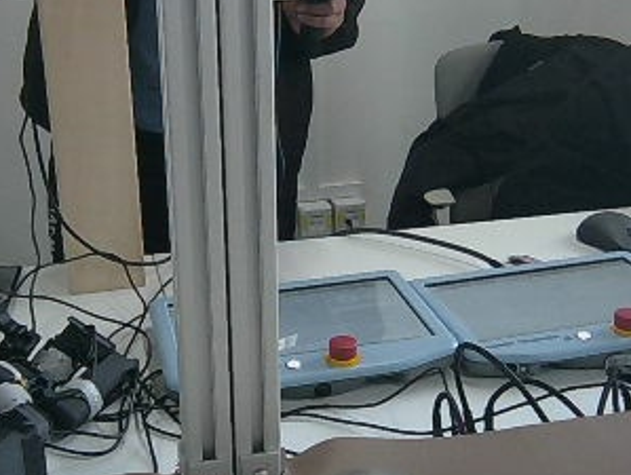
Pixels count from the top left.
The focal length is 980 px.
Q: What's the distance to the surface at (207,218) from the camera position? Roughly is fine. Reply in plain English.
A: Measured from the camera, the surface at (207,218) is 55 centimeters away.
Q: Measure how far the surface at (214,435) and the surface at (186,142) are from each other. Roughly is fine. Reply in plain English.
A: The segment joining the surface at (214,435) and the surface at (186,142) has a length of 18 centimeters.
Q: depth of the surface at (528,393)
Roughly is fine. Reply in plain English.
A: The surface at (528,393) is at a depth of 96 centimeters.
Q: Which one is closer to the lens, the surface at (178,172) or the surface at (395,397), in this image? Reply in plain English.
A: Looking at the surface at (178,172) and the surface at (395,397), the camera sits closer to the surface at (178,172).
Q: The surface at (186,142) is how far from the camera? Roughly is fine. Reply in plain English.
A: In this image, the depth of the surface at (186,142) is roughly 54 centimeters.
Q: What's the distance from my viewpoint to the surface at (146,283)? Roughly is fine. Reply in plain English.
A: The camera sees the surface at (146,283) at a depth of 121 centimeters.
Q: The surface at (207,218) and the surface at (146,283): distance? Roughly is fine. Reply in plain English.
A: Straight-line distance, the surface at (207,218) to the surface at (146,283): 68 centimeters.
Q: What distance separates the surface at (214,435) from the camera? Roughly is fine. Reply in plain English.
A: The surface at (214,435) appears at a camera distance of 59 centimeters.
